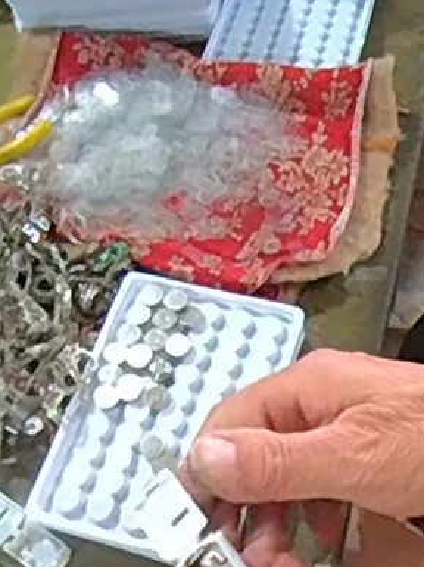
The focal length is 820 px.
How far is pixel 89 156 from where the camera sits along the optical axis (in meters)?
0.466

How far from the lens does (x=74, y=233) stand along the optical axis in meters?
0.432

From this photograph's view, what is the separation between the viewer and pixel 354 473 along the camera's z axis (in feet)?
0.827

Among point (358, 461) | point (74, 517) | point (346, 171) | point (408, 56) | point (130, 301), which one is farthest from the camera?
point (408, 56)

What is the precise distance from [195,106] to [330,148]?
0.084 meters

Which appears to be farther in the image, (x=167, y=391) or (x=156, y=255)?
(x=156, y=255)

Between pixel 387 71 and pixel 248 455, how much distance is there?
283 millimetres

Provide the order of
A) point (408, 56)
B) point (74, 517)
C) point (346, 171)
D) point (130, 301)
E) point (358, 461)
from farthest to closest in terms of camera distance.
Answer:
point (408, 56) → point (346, 171) → point (130, 301) → point (74, 517) → point (358, 461)

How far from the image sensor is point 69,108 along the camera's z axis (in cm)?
49.5

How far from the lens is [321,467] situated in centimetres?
25.4

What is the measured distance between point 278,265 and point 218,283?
3.2cm

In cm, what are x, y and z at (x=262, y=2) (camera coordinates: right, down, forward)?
(3.3, -18.4, 53.9)

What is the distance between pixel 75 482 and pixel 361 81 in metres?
0.267

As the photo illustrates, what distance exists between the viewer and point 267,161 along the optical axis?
0.465 meters

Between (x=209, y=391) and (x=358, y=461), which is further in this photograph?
(x=209, y=391)

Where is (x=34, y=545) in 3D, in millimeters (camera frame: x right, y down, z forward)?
(-80, 119, 379)

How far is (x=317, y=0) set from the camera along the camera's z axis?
20.85 inches

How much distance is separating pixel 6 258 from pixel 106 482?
0.123 metres

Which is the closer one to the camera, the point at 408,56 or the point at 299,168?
the point at 299,168

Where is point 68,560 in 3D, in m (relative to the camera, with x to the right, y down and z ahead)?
(-0.064, 0.124, 0.373)

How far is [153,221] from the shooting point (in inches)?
17.61

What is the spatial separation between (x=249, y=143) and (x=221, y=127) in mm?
20

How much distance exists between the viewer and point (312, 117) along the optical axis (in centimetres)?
47.5
